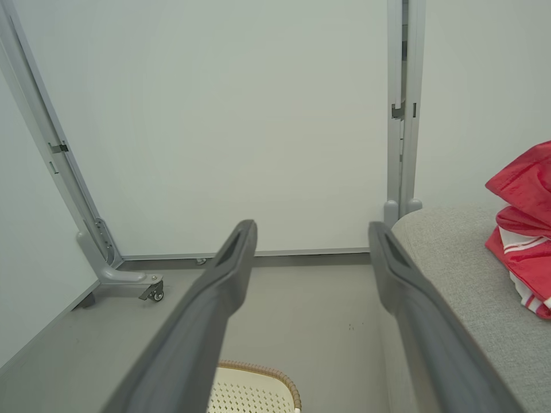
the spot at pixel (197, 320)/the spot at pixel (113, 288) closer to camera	The spot at pixel (197, 320)
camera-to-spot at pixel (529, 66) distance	58.1cm
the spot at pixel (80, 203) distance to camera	95.6cm
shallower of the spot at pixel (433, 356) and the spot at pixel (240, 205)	The spot at pixel (433, 356)
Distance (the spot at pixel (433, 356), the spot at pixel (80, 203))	111.9cm
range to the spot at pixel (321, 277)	89.7cm
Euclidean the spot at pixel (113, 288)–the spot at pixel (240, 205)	53.6cm
